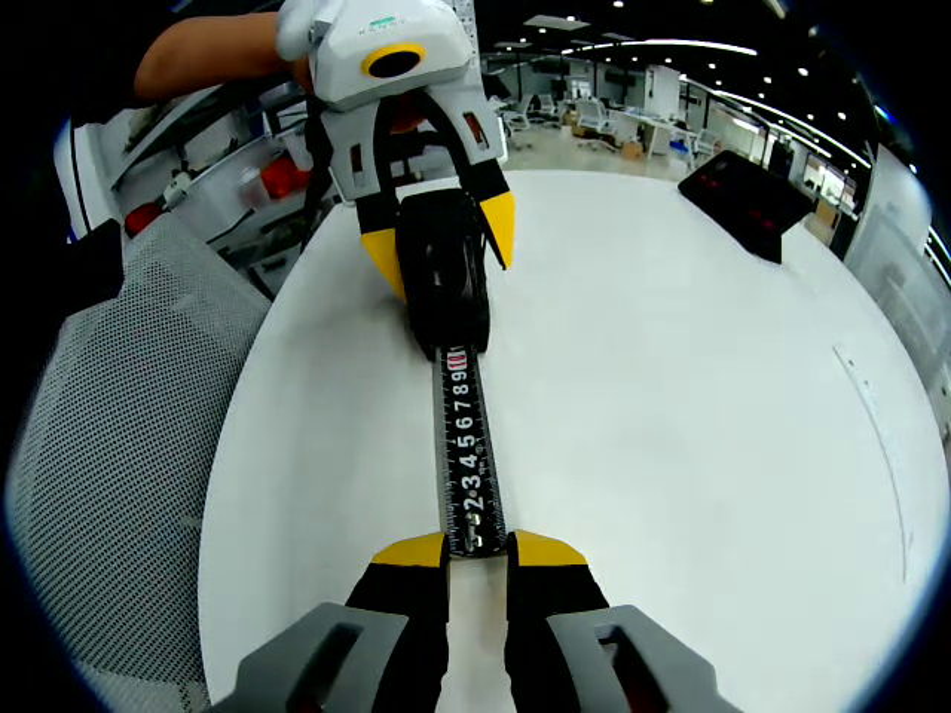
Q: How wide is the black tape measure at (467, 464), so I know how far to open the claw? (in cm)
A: Around 2.5cm
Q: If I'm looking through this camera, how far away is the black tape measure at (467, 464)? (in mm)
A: Around 135mm
